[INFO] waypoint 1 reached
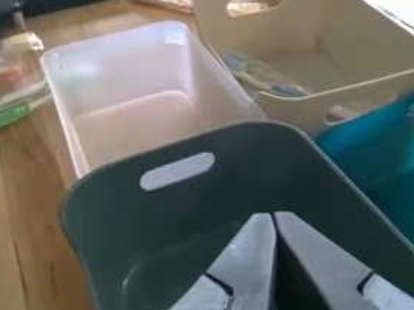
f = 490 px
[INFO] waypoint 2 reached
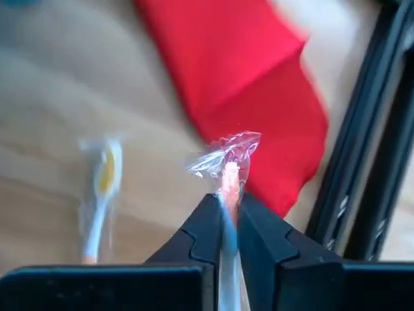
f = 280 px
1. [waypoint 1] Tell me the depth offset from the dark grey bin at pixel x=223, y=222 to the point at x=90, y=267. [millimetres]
-65
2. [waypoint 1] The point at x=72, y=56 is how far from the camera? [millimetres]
416
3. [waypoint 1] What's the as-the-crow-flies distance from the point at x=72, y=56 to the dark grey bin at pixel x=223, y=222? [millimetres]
202
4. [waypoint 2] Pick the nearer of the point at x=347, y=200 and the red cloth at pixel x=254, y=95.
red cloth at pixel x=254, y=95
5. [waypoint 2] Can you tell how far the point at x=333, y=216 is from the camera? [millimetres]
225
